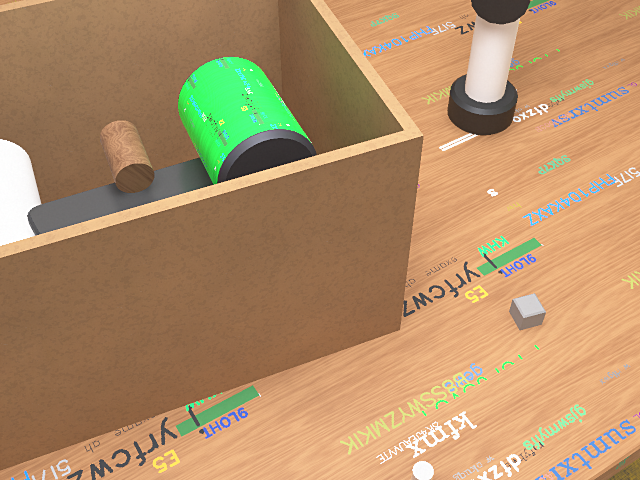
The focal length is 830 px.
The depth of the point at 249,16 is 73 cm.
The depth of the block at 527,311 is 69 cm.
The depth of the can at 239,120 is 56 cm.
The depth of the cylinder at 126,156 is 59 cm.
The depth of the point at 60,133 is 74 cm.
